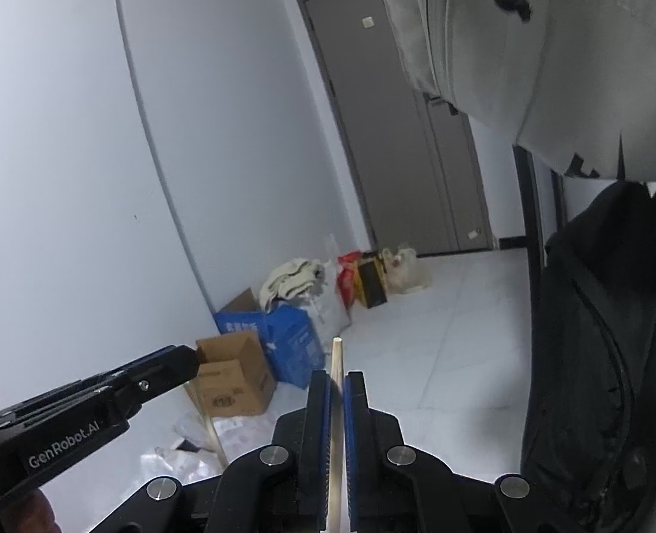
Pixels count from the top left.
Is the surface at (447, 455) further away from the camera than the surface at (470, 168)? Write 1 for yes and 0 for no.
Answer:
0
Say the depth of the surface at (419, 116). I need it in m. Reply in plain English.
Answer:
The surface at (419, 116) sits about 2.05 metres away.
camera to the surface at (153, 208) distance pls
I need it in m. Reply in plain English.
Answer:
Its depth is about 1.16 metres.
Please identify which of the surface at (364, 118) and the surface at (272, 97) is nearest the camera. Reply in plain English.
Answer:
It's the surface at (272, 97).
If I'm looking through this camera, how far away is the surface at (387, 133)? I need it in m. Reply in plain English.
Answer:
About 2.19 metres.
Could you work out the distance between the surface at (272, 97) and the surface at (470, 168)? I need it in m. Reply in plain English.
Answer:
That's roughly 1.22 metres.
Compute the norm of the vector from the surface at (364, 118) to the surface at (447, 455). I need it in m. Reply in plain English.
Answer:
Just about 1.99 metres.
